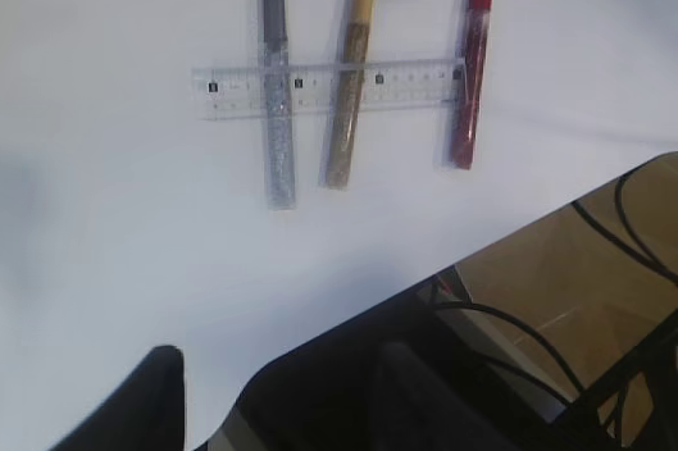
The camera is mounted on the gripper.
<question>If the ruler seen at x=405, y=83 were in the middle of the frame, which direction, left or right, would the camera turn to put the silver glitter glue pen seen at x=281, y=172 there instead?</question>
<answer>left</answer>
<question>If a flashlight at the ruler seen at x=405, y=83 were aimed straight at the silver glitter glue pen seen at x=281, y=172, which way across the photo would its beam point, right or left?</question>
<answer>left</answer>
